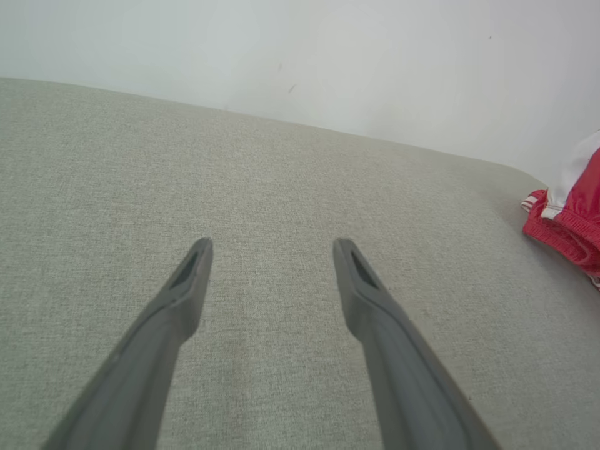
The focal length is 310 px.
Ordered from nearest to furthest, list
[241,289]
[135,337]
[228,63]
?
[135,337] → [241,289] → [228,63]

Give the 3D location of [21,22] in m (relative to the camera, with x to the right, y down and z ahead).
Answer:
(-0.423, -0.310, 0.393)

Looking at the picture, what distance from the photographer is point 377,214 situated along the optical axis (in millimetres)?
309

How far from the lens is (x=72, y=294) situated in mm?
161

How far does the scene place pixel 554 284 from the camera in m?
0.34

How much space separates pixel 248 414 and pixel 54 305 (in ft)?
0.40

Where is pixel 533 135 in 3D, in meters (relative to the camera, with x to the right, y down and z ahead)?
(0.610, -0.236, 0.838)

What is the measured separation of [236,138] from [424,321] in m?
0.26

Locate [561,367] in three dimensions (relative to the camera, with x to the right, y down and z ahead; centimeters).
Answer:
(21.6, 11.8, 26.7)

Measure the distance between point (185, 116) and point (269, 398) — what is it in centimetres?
31.1

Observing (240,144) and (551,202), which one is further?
(551,202)

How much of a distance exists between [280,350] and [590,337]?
0.32 metres

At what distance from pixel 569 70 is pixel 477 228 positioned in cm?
67.4

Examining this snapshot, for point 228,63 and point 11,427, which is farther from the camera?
point 228,63

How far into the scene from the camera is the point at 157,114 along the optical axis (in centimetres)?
33.1

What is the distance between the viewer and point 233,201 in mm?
253

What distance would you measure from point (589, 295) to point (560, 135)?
2.361 feet

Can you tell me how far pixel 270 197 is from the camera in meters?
0.27

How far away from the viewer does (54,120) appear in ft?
0.86

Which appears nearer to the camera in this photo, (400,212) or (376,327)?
(376,327)

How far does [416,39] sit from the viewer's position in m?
0.58

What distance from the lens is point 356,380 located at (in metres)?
0.19

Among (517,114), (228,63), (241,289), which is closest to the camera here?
(241,289)
